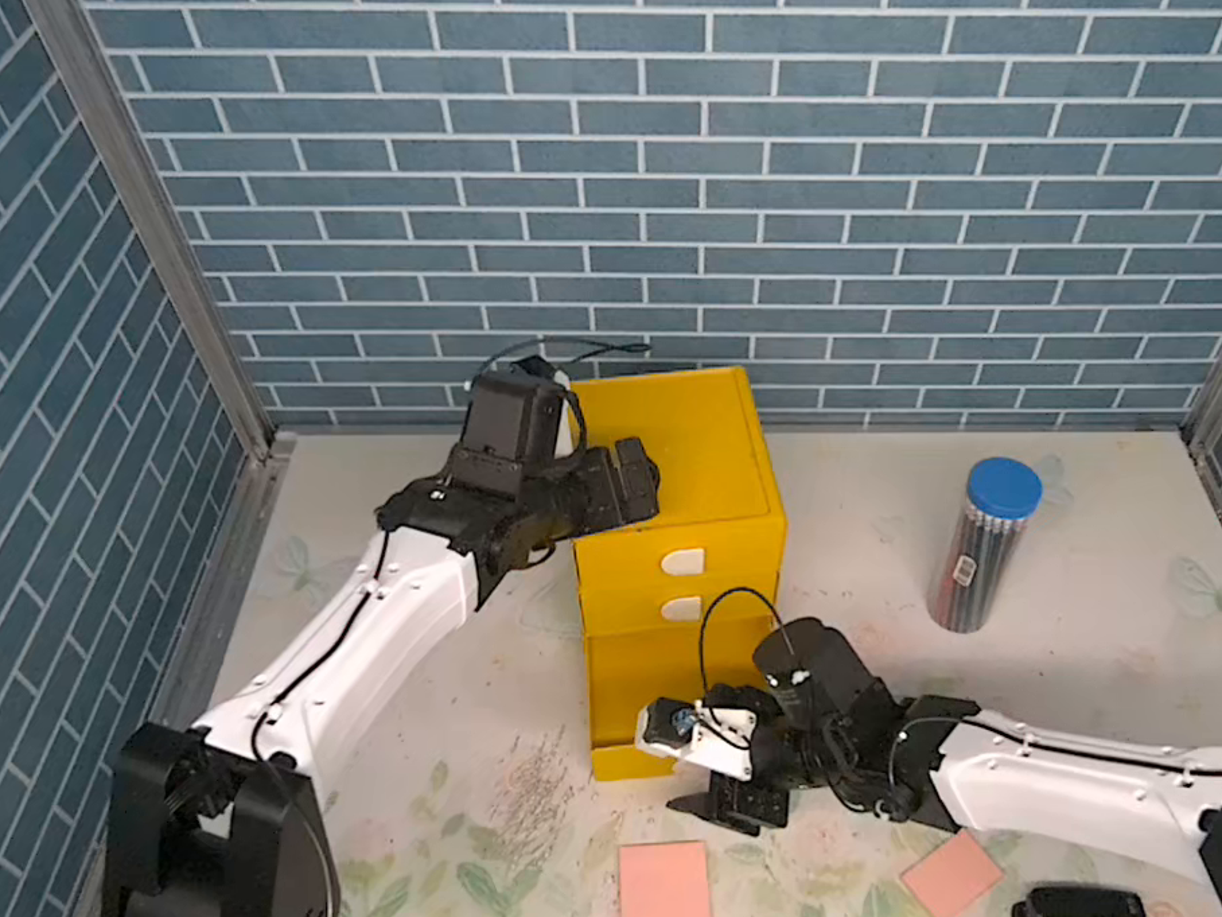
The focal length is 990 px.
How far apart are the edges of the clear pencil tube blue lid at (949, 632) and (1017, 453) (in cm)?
20.9
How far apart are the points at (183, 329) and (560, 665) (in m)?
0.572
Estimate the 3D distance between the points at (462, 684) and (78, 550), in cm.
37.2
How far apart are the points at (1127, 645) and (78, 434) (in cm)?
105.1
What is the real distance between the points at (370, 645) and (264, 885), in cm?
12.9
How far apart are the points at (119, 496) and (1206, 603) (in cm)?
114.2
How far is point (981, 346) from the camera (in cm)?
117.7
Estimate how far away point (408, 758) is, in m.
0.961
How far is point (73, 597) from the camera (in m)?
0.904
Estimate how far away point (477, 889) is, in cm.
87.9
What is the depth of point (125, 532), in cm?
99.1
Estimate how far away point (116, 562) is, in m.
0.975
